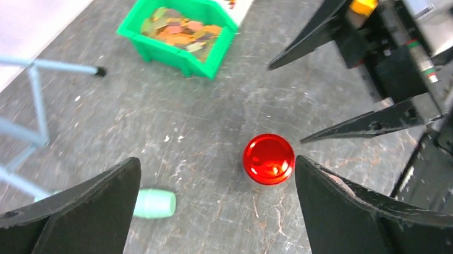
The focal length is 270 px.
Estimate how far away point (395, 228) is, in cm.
6.4
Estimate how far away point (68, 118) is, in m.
0.503
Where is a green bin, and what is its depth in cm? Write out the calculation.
Pixel: (198, 8)
Edges: (129, 12), (227, 48)
Apparent size = sqrt((227 - 129)^2 + (48 - 12)^2) = 104 px
Real size ≈ 18.6 cm
Distance from the camera = focal length * real size / apparent size = 270 * 18.6 / 104 = 48.3 cm
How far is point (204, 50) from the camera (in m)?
0.505
